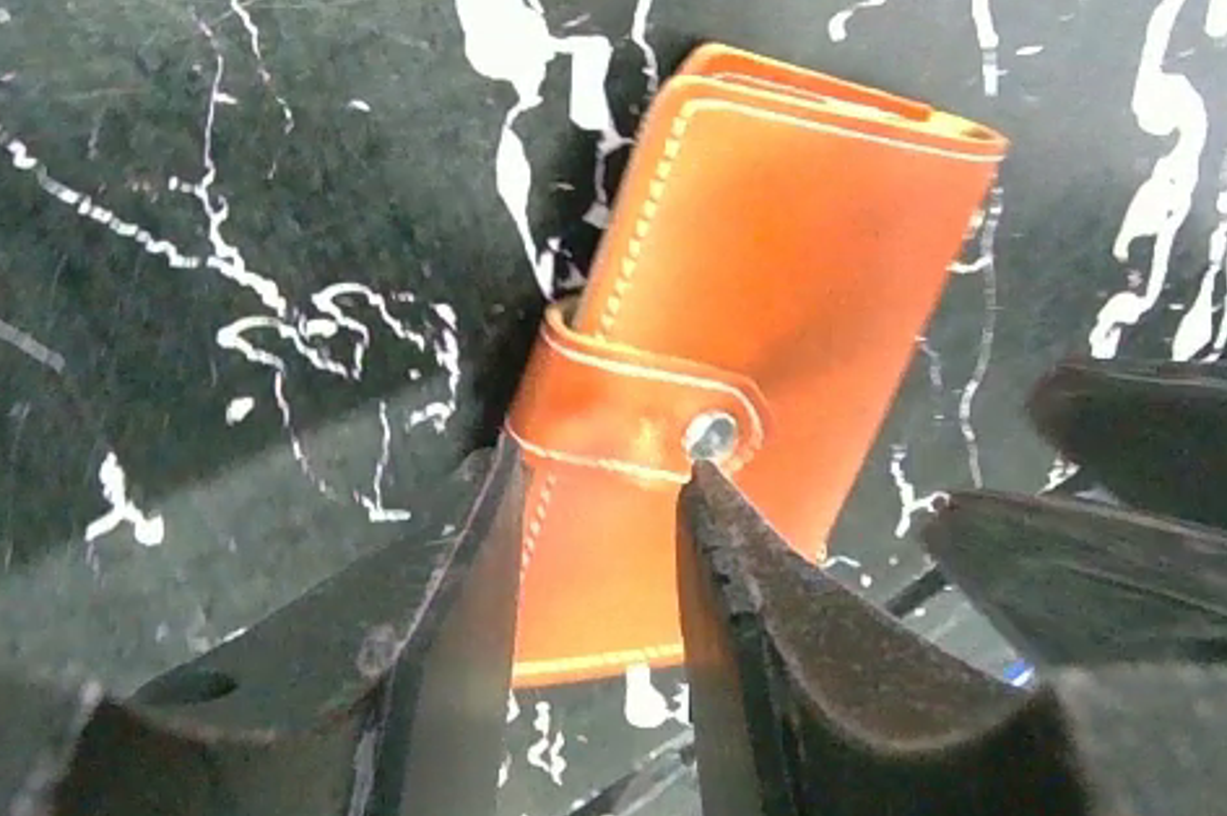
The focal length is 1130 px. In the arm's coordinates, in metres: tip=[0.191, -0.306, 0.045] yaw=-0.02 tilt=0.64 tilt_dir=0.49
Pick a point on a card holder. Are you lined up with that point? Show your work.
Card holder: pixel (723, 352)
Spot straight below the gripper: (518, 396)
Gap right in the picture: about 0.031 m
Gap up in the picture: about 0.001 m
Picture right, in the arm's axes = (cos(yaw), sin(yaw)) = (cos(-0.02), sin(-0.02)) = (1.000, -0.020)
Picture up, in the arm's axes = (-sin(yaw), cos(yaw)) = (0.020, 1.000)
Move = gap right * picture right + gap up * picture up = 0.031 * (1.000, -0.020) + 0.001 * (0.020, 1.000) = (0.031, 0.000) m
Target = tip + move = (0.191, -0.306) + (0.031, 0.000) = (0.222, -0.306) m
Distance to move = sqrt(0.031^2 + 0.000^2) = 0.031 m
Lined up (within 0.02 m)? 0.031 >= 0.02, so no
